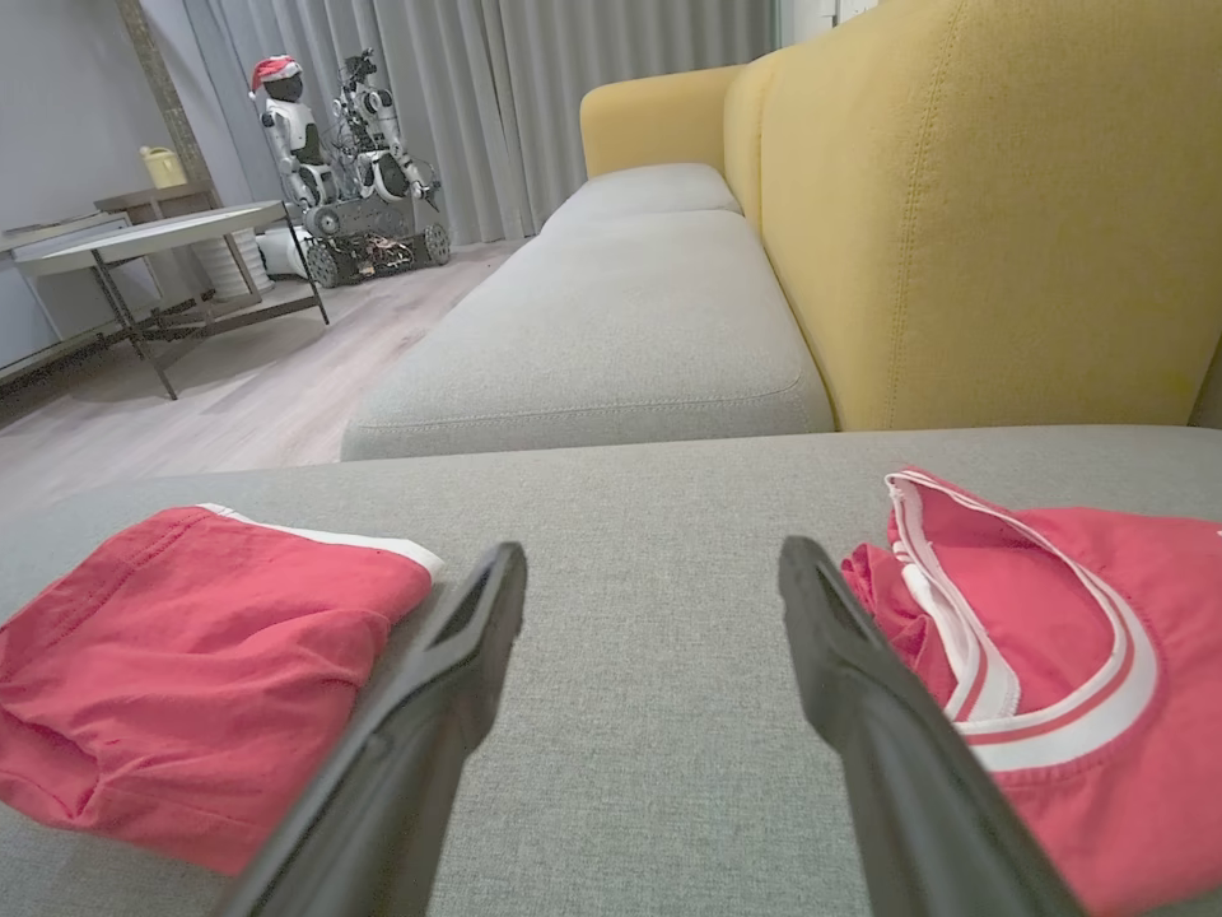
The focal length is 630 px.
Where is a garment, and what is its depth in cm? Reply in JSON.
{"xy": [173, 682], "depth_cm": 24.0}
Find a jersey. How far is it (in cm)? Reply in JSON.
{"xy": [1165, 713], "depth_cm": 20.9}
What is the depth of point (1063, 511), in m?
0.306
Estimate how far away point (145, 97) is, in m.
2.818
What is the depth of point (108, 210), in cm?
243.3
